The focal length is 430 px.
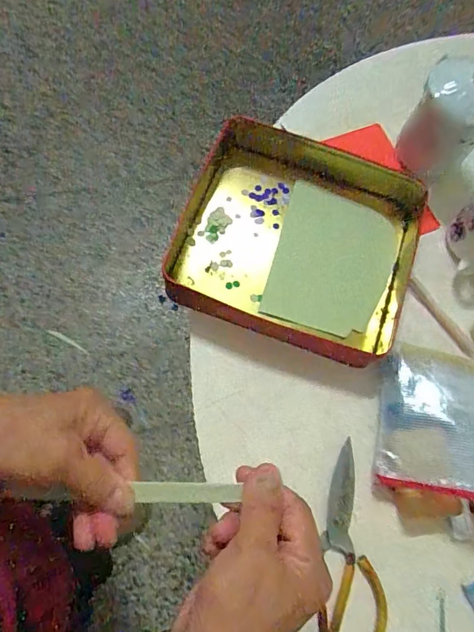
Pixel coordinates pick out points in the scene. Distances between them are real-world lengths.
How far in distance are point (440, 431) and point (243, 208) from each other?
1.113 feet

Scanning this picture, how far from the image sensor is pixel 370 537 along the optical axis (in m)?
0.45

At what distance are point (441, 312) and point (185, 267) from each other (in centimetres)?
31.6

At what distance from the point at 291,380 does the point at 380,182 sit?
271 millimetres

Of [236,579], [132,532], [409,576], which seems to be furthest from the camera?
[409,576]

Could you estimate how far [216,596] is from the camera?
0.764 ft

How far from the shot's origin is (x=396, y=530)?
0.45m

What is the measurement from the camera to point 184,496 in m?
0.30

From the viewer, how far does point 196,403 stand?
0.48m

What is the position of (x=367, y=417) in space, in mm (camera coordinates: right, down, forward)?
(143, 111, 478)

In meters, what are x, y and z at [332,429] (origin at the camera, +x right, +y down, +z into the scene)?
(0.105, 0.125, 0.481)

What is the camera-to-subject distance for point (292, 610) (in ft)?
0.77

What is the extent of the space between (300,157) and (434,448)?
0.37 meters

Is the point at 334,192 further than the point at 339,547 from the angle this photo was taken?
Yes

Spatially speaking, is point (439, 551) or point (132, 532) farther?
point (439, 551)

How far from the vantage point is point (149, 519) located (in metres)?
0.31

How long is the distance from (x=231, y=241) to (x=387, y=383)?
0.25m

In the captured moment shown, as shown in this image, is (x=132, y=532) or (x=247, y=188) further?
(x=247, y=188)

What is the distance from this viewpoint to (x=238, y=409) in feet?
1.58

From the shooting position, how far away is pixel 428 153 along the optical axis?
577 millimetres

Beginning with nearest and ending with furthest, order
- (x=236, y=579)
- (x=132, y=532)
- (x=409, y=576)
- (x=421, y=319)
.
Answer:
(x=236, y=579) → (x=132, y=532) → (x=409, y=576) → (x=421, y=319)

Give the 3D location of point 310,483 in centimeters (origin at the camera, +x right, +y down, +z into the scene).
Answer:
(7.8, 17.7, 46.1)

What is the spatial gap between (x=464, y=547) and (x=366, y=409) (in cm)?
16.6
